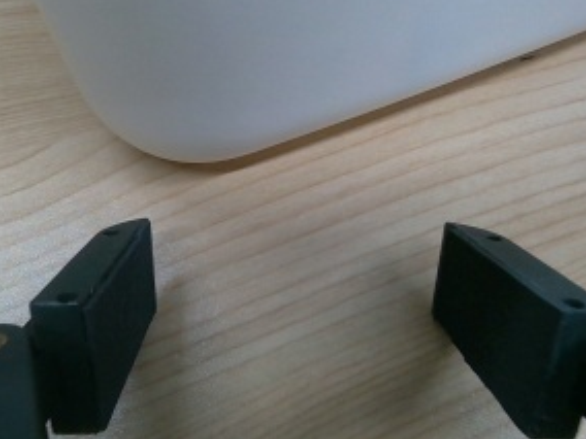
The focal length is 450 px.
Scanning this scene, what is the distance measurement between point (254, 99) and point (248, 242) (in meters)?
0.04

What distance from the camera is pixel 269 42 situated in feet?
0.30

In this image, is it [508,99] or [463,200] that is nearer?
[463,200]

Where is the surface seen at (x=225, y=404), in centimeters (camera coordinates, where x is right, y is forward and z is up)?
(-1.5, 9.8, -4.2)

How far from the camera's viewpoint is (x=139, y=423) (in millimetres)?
95

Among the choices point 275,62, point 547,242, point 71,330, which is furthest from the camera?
point 547,242

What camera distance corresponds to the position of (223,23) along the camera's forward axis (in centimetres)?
8.3

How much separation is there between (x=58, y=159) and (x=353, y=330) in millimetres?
96

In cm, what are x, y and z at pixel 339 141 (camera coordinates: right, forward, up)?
(1.4, 13.7, 2.4)

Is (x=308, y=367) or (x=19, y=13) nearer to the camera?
(x=308, y=367)

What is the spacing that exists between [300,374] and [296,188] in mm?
51

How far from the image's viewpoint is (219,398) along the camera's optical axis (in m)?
0.10

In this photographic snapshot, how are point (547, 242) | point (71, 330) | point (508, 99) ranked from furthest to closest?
point (508, 99), point (547, 242), point (71, 330)

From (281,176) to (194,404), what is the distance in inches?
2.58

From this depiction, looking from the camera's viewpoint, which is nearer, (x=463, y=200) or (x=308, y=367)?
(x=308, y=367)

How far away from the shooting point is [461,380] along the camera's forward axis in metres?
0.11

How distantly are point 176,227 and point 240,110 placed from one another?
3.7 centimetres

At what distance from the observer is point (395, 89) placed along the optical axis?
0.415 feet

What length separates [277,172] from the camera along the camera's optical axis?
130 mm

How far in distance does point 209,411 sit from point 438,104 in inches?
4.50

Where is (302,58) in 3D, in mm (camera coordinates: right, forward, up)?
(2, 99, 35)

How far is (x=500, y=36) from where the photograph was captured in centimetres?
13.0

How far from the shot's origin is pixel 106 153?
0.423ft
